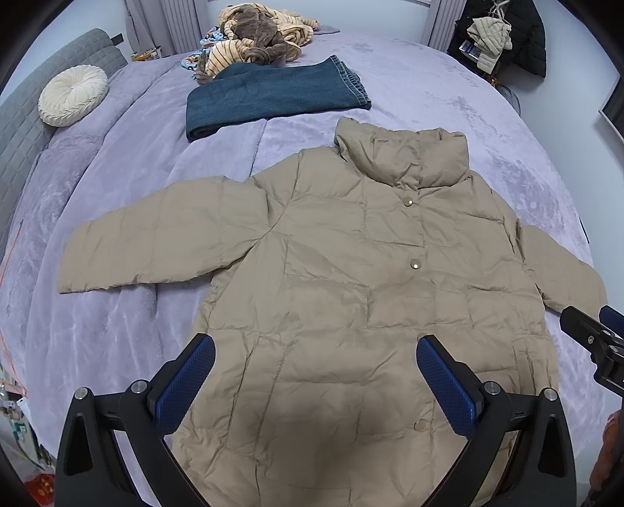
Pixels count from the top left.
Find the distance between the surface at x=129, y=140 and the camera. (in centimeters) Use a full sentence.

Measured from the camera, the surface at x=129, y=140 is 42.7 centimeters away.

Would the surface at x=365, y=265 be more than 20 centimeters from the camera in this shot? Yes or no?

Yes.

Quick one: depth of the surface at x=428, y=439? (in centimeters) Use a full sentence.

In this image, the depth of the surface at x=428, y=439 is roughly 21.9 centimeters.

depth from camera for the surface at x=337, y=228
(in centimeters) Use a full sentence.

In camera coordinates, the surface at x=337, y=228 has a depth of 33.8 centimeters.

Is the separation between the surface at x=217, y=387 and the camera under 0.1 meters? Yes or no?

No.

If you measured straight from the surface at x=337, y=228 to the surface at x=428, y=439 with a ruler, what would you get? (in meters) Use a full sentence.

Measured in 3D, the distance from the surface at x=337, y=228 to the surface at x=428, y=439 is 0.312 meters.

